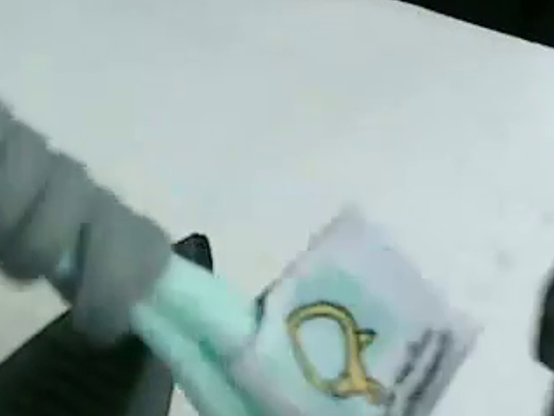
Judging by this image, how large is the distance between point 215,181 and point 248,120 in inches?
1.49

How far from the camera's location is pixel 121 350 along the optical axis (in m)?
0.106

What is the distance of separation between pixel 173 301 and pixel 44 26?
0.287 metres

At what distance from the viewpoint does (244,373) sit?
10.5 cm

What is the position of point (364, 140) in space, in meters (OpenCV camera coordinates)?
(0.039, -0.030, 0.345)

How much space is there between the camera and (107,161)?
31.7cm

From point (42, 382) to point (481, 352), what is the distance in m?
0.222

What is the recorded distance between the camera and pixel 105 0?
0.373m

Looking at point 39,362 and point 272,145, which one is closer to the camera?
point 39,362

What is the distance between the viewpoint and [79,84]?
13.37 inches

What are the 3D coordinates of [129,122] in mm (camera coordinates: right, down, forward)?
(-63, -36, 331)

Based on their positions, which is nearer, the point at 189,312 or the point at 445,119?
the point at 189,312

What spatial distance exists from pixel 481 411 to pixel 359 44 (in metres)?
0.185

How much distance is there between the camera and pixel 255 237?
307 mm

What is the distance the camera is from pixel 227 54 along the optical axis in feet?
1.194

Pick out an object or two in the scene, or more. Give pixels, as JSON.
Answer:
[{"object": "small white tag", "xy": [368, 357]}]

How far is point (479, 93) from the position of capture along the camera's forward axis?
375 millimetres
